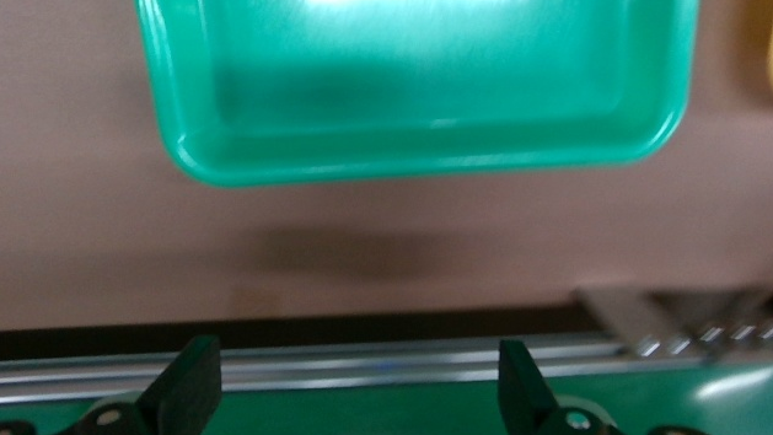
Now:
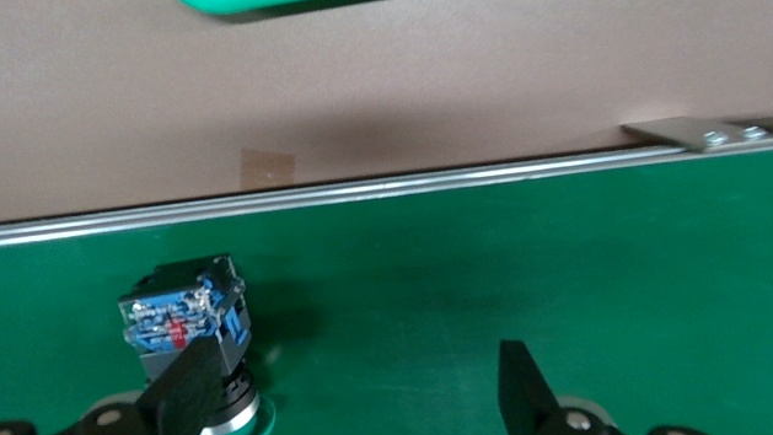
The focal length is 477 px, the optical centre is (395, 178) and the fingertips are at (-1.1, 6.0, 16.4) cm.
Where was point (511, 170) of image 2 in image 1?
[478, 357]
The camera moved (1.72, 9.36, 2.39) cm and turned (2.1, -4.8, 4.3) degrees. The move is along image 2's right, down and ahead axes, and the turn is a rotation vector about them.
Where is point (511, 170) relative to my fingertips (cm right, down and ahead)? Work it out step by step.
In image 1: (478, 357)
Lens distortion: small
Corrected for the turn = (478, 357) rotated by (-2.1, 4.8, -4.3) degrees = (536, 372)
Shift in y = 372 - 170 = 202 px
Pixels from centre = 372 - 178 = 194 px
Depth = (focal length · move down - pixels from centre · move ahead) / shift = (477 · 9.36 - 194 · 2.39) / 202 = (4464.72 - 463.66) / 202 = 4001.06 / 202 = 19.8 cm
Right of the camera = (x - centre x) · depth / focal length = (511 - 395) · 19.8 / 477 = 4.8 cm
Down from the camera = (y - centre y) · depth / focal length = (170 - 178) · 19.8 / 477 = -0.3 cm
Offset = (right, down, depth) - fingertips = (4.8, -0.3, 19.8) - (-1.1, 6.0, 16.4) = (5.9, -6.3, 3.4) cm
Would closing now pinch that exact spot? no
